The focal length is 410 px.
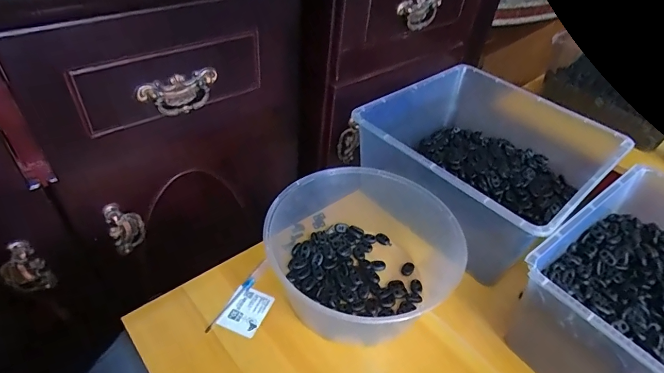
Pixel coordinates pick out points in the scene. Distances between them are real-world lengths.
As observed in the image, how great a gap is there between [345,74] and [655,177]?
43.4 centimetres

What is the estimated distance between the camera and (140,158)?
47.5 cm

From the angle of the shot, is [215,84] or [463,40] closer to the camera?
[215,84]

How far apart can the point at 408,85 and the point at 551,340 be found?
408 millimetres

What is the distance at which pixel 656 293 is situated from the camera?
469 millimetres

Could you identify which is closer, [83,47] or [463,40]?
[83,47]

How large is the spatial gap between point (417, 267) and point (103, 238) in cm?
41.3

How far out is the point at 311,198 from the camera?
560 mm

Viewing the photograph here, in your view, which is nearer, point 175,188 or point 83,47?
point 83,47

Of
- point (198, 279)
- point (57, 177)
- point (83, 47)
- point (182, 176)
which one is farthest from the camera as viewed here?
point (198, 279)

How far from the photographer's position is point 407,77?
65.9 cm

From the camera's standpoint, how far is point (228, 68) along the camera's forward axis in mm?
477

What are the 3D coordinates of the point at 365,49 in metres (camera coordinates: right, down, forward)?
(0.046, -0.189, 0.563)

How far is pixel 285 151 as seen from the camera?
61.4 cm

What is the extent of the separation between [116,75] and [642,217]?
0.67 meters

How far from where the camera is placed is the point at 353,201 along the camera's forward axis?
2.119 feet

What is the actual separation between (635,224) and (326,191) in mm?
404

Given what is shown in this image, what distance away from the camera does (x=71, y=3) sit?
340 mm

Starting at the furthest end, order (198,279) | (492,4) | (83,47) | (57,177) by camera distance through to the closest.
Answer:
(492,4) → (198,279) → (57,177) → (83,47)

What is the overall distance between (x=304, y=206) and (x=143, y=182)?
206 mm

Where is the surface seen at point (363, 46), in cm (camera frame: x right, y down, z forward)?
(4.2, -19.1, 55.8)

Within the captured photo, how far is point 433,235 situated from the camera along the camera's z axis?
0.53m

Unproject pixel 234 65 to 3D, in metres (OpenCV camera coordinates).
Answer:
(-0.113, -0.141, 0.478)
